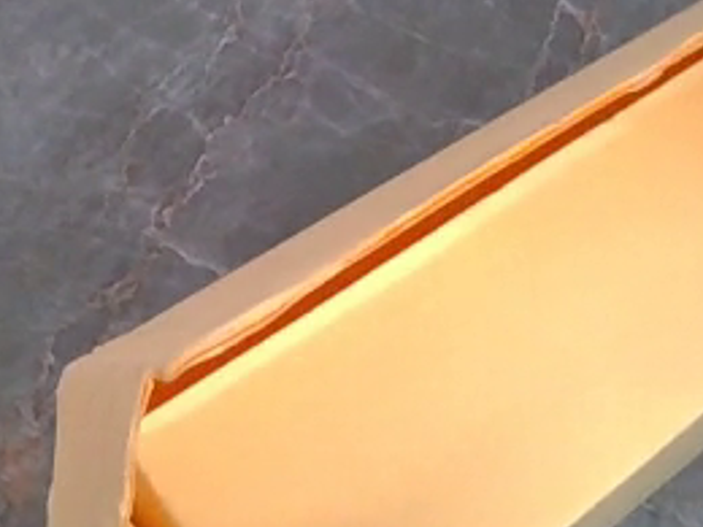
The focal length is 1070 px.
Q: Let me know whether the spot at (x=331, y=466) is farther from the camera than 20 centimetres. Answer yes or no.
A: no
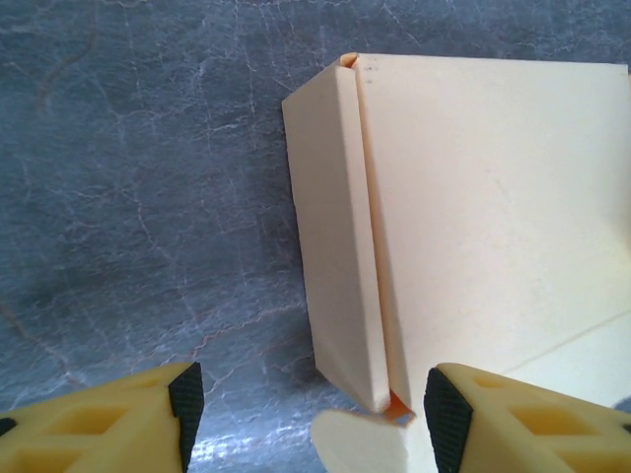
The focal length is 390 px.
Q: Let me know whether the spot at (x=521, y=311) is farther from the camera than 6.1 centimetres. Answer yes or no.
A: yes
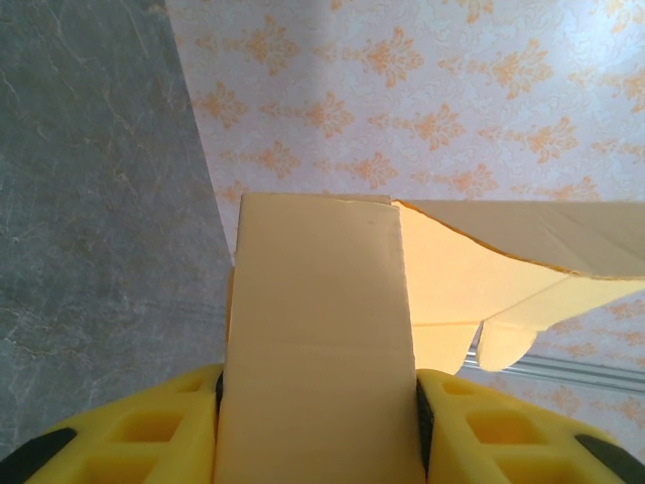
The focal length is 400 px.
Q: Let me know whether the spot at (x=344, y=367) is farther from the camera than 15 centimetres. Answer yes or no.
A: no
